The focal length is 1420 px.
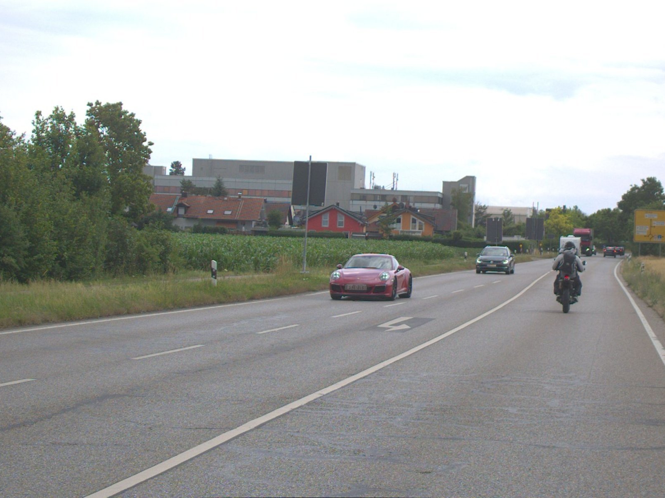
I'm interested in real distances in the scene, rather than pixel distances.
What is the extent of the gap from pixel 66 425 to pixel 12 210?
101ft

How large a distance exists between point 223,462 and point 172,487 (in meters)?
1.07

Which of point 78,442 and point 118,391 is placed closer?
point 78,442

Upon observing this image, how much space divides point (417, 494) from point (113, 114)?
4802 cm

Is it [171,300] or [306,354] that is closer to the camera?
[306,354]

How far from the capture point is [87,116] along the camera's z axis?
5074 centimetres

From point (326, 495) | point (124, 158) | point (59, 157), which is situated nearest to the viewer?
point (326, 495)

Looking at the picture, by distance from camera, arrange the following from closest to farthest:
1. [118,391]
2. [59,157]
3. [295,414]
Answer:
[295,414] → [118,391] → [59,157]

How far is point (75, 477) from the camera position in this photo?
8.95 meters

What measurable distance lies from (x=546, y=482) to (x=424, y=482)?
0.83 metres

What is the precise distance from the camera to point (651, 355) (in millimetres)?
20831

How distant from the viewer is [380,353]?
19814mm

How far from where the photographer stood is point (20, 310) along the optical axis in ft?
80.0

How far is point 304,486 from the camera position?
29.1ft

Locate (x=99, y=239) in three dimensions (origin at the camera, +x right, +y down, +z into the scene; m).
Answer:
(-7.54, -0.31, 46.00)

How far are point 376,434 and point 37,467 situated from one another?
3.03m

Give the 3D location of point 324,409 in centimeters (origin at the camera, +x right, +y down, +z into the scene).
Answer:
(-7, 144, 1285)

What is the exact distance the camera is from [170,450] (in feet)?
33.2

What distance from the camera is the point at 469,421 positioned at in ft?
40.3

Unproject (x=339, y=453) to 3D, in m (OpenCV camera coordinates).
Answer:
(0.05, 1.47, 10.27)

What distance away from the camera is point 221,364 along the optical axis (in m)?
17.1

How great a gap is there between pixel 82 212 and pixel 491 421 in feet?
115

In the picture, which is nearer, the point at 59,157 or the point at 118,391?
the point at 118,391
